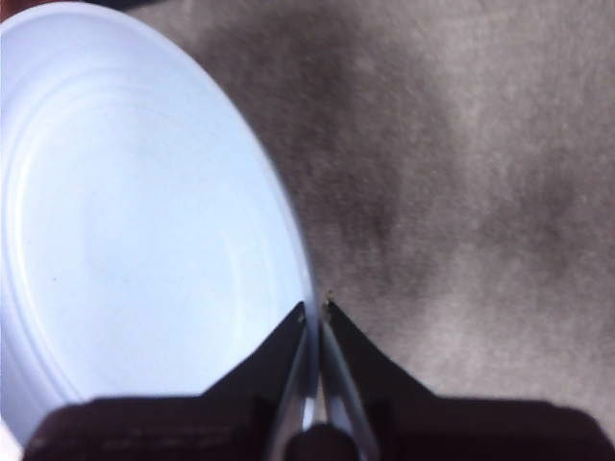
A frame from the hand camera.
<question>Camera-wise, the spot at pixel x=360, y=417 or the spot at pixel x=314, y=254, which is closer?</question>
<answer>Pretty sure it's the spot at pixel x=360, y=417.</answer>
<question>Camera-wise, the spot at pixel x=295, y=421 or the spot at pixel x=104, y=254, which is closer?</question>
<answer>Pretty sure it's the spot at pixel x=295, y=421.</answer>
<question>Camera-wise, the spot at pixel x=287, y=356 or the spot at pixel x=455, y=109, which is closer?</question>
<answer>Pretty sure it's the spot at pixel x=287, y=356.</answer>
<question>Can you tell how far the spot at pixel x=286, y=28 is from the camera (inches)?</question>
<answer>The spot at pixel x=286, y=28 sits about 8.3 inches away.</answer>
